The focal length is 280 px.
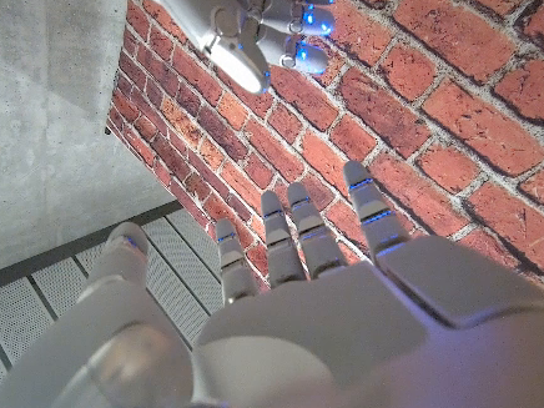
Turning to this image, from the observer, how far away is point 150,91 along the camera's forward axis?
2.793 feet

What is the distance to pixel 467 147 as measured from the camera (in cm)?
49.9

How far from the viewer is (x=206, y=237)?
1.81m

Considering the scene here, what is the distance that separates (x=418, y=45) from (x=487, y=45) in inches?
3.53

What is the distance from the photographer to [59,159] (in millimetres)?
1026

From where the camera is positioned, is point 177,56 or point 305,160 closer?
point 305,160

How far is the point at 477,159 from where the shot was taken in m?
0.50

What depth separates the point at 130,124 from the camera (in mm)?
959

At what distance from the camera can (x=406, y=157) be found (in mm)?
545

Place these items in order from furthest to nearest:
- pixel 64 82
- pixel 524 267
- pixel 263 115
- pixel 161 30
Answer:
pixel 64 82 > pixel 161 30 > pixel 263 115 > pixel 524 267

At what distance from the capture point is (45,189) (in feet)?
3.45

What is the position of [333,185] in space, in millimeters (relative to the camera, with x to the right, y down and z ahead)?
(132, -37, 630)

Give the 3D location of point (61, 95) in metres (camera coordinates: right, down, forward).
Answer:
(-0.718, -0.340, 0.892)

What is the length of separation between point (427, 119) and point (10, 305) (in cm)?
154.9

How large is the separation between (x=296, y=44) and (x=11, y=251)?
148.4 cm

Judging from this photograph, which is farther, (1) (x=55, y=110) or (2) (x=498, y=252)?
(1) (x=55, y=110)

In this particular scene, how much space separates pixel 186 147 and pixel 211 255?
1022 mm

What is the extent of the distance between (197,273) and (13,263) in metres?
0.88

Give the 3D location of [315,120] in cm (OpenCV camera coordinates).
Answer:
(8.7, -16.2, 60.9)

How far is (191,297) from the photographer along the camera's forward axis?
1487 mm

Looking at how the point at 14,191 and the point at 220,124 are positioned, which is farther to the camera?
the point at 14,191

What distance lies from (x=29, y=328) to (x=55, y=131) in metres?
0.75

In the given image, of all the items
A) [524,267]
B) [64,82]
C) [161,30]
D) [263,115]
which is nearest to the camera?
[524,267]
